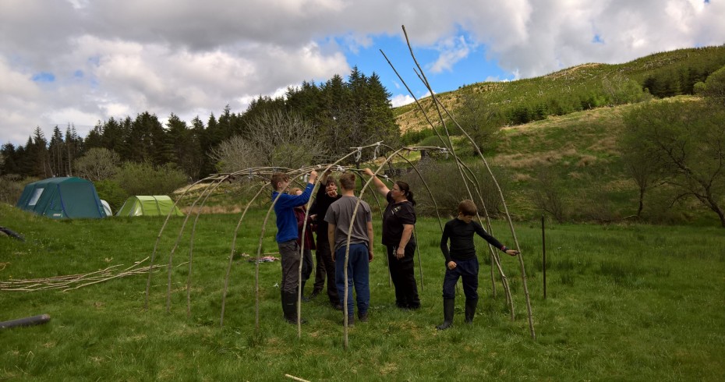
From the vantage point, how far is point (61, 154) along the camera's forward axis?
259ft

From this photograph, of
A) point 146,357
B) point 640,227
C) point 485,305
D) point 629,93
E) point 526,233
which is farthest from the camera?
point 629,93

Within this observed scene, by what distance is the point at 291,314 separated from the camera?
605 cm

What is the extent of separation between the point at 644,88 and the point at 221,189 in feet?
225

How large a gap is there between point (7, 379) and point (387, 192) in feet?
16.3

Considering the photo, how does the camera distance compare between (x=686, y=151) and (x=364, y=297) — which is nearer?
(x=364, y=297)

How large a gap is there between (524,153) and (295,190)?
38908 millimetres

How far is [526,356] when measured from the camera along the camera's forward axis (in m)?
4.89

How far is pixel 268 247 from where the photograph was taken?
42.7ft

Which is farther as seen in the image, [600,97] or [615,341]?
[600,97]

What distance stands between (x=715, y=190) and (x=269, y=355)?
25.8m

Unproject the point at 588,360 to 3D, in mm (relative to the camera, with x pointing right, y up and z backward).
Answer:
(2593, -1941, -4770)

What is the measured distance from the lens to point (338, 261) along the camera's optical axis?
19.4 ft

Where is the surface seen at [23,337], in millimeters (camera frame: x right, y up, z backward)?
(-4240, -1830, -5215)

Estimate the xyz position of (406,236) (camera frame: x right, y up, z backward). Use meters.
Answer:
(0.63, -0.66, -5.99)

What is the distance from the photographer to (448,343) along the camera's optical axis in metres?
5.21

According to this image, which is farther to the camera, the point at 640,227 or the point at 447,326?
the point at 640,227

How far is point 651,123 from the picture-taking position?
24500 millimetres

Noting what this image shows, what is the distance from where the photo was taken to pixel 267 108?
53062 mm

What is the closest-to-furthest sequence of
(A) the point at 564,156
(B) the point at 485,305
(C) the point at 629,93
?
(B) the point at 485,305
(A) the point at 564,156
(C) the point at 629,93

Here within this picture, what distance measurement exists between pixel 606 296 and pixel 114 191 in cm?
3713

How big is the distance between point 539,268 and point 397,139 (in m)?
26.1

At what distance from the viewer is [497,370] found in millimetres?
4500
